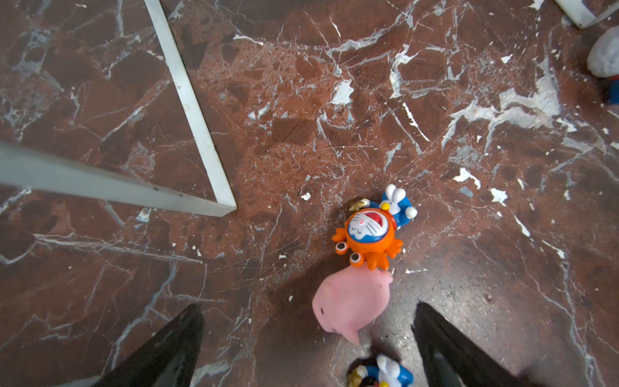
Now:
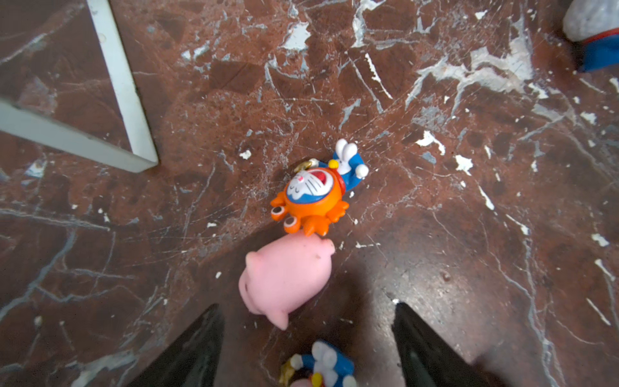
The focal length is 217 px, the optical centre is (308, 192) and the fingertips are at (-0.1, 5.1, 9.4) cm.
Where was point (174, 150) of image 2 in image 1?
[248, 195]
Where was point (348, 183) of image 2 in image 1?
[399, 221]
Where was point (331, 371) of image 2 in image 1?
[395, 380]
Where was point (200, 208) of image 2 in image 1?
[272, 242]
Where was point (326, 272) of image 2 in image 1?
[386, 298]
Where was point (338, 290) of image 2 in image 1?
[393, 310]
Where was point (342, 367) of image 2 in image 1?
[404, 376]
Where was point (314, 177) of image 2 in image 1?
[372, 220]
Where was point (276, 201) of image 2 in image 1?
[336, 236]
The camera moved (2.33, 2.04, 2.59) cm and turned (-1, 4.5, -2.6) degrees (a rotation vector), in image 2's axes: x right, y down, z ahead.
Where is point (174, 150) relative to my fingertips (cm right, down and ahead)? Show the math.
In image 1: (248, 195)
Lens distortion: small
Without the rotation = (248, 195) rotated by (1, -4.5, 2.6) degrees = (229, 188)
Disparity in x = 229 - 174 = 55 px
Pixels from centre = 229 - 308 = -79 px
Depth = (focal length · move right - pixels from centre · move ahead) / disparity = (217 · 2.33 - (-79) · 2.59) / 55 = (505.61 - (-204.61)) / 55 = 710.22 / 55 = 12.9 cm
Right of the camera = (x - centre x) · depth / focal length = (174 - 308) · 12.9 / 217 = -8.0 cm
Down from the camera = (y - centre y) · depth / focal length = (150 - 192) · 12.9 / 217 = -2.5 cm
From the fingertips = (right, down, depth) - fingertips = (-8.0, -2.5, 12.9) - (-0.1, 5.1, 9.4) = (-7.9, -7.6, 3.5) cm
Would the fingertips close on that exact spot? no
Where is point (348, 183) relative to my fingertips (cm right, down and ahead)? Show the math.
In image 1: (399, 221)
Lens distortion: small
Without the rotation = (399, 221) rotated by (1, -4.5, 2.6) degrees = (378, 220)
Disparity in y = 220 - 183 = 37 px
Pixels from centre = 220 - 192 = 28 px
Depth = (focal length · move down - pixels from centre · move ahead) / disparity = (217 · 2.04 - 28 · 2.59) / 37 = (442.68 - 72.52) / 37 = 370.16 / 37 = 10.0 cm
Right of the camera = (x - centre x) · depth / focal length = (348 - 308) · 10.0 / 217 = 1.8 cm
Down from the camera = (y - centre y) · depth / focal length = (183 - 192) · 10.0 / 217 = -0.4 cm
From the fingertips = (right, down, depth) - fingertips = (1.8, -0.4, 10.0) - (-0.1, 5.1, 9.4) = (1.9, -5.5, 0.6) cm
Would the fingertips close on that exact spot? no
